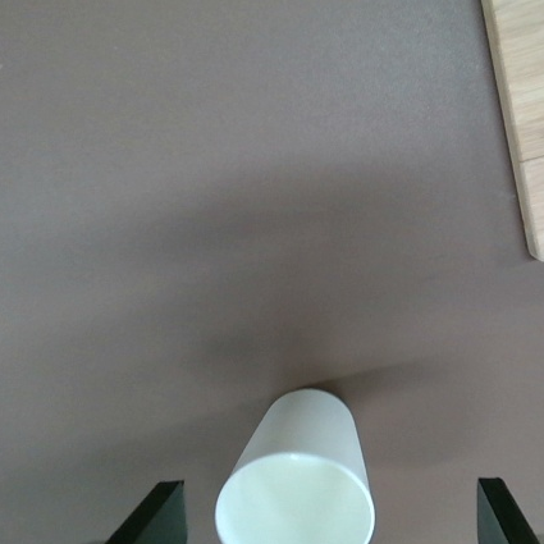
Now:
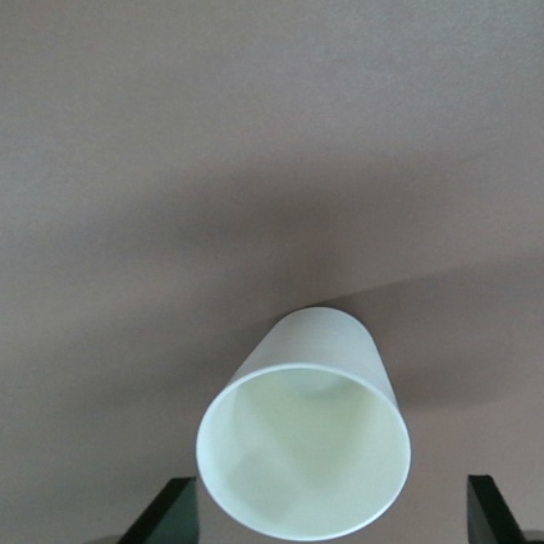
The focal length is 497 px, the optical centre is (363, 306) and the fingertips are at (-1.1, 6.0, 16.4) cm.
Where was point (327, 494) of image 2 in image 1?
out of view
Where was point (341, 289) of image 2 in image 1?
[326, 375]
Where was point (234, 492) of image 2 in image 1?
[240, 540]
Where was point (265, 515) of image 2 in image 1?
out of view
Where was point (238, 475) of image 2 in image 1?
[243, 527]
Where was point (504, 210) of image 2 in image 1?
[454, 317]
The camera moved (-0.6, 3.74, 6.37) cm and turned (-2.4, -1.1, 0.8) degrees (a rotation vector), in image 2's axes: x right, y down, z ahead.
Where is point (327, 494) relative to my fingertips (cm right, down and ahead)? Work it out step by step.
In image 1: out of view, so can't triangulate
Depth by eye ≈ 20.3 cm
Right of the camera = (x - centre x) × depth / focal length = (327 - 363) × 20.3 / 497 = -1.5 cm
Down from the camera = (y - centre y) × depth / focal length = (494 - 306) × 20.3 / 497 = 7.7 cm
From the fingertips = (right, down, depth) - fingertips = (-1.5, 7.7, 20.3) - (-1.1, 6.0, 16.4) = (-0.4, 1.7, 3.9) cm
Between the fingers? no
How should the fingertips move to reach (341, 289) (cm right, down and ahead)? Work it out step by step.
In image 1: (326, 375)
Lens distortion: small
Without the rotation = (326, 375) rotated by (2.4, 1.1, -0.8) degrees = (337, 354)
Shift in y = 354 - 289 = 65 px
Pixels from centre = 354 - 306 = 48 px
Depth = (focal length × move down - pixels from centre × move ahead) / shift = (497 × 3.74 - 48 × 6.37) / 65 = (1858.78 - 305.76) / 65 = 1553.02 / 65 = 23.9 cm
Right of the camera = (x - centre x) × depth / focal length = (341 - 363) × 23.9 / 497 = -1.1 cm
Down from the camera = (y - centre y) × depth / focal length = (289 - 306) × 23.9 / 497 = -0.8 cm
From the fingertips = (right, down, depth) - fingertips = (-1.1, -0.8, 23.9) - (-1.1, 6.0, 16.4) = (0.0, -6.8, 7.5) cm
Between the fingers? no
